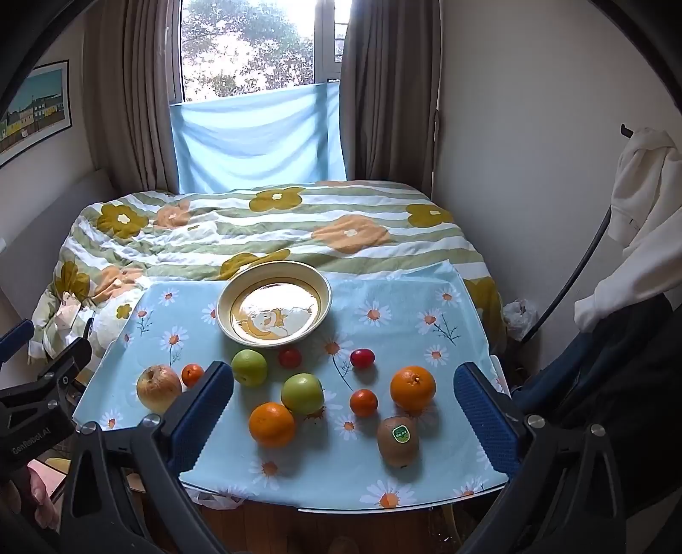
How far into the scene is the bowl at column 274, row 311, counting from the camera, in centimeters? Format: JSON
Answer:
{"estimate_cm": 44.3}
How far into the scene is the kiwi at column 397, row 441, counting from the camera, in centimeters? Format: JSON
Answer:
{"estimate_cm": 25.5}
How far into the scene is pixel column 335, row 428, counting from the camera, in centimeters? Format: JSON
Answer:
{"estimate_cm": 30.2}
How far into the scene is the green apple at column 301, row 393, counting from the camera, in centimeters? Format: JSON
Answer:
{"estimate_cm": 29.3}
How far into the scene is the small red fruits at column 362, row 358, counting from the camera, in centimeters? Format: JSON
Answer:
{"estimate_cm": 35.8}
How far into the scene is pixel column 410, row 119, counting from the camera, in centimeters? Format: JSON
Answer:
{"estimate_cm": 124.3}
